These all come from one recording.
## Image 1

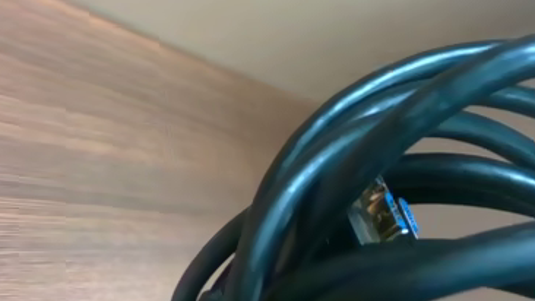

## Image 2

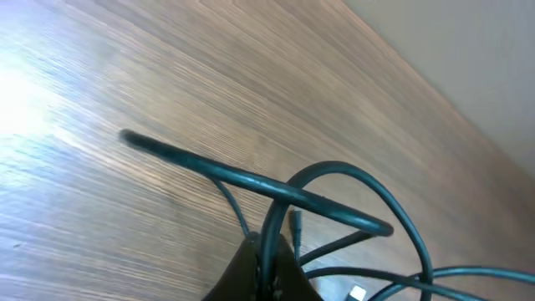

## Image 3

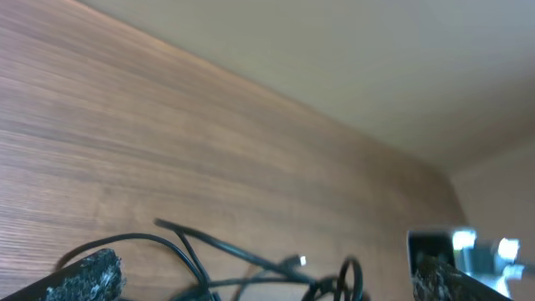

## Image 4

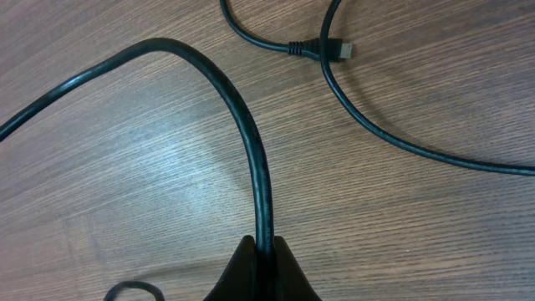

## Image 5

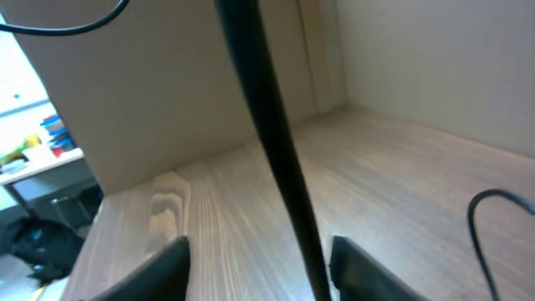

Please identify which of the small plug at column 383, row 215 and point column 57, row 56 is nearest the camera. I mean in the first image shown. the small plug at column 383, row 215
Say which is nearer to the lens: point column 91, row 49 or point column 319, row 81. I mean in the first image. point column 91, row 49
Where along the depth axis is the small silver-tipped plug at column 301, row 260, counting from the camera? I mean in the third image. 46.0 centimetres
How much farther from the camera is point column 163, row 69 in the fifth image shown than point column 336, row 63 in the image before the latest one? 49.5 centimetres
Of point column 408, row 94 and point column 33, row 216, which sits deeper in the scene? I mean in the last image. point column 33, row 216
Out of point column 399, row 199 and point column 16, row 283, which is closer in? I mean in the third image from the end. point column 16, row 283
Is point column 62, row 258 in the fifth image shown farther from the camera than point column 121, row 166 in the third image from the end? yes
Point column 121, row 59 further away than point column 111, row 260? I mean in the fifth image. yes
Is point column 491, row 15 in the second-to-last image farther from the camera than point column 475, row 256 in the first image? yes
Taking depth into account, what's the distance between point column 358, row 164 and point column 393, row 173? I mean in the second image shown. 7.5 centimetres
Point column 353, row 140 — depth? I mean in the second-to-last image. 19.4 centimetres
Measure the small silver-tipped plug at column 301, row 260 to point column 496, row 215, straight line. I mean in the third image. 70.0 centimetres
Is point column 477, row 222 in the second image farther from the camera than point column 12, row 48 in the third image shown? yes
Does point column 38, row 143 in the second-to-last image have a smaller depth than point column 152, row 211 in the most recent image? yes
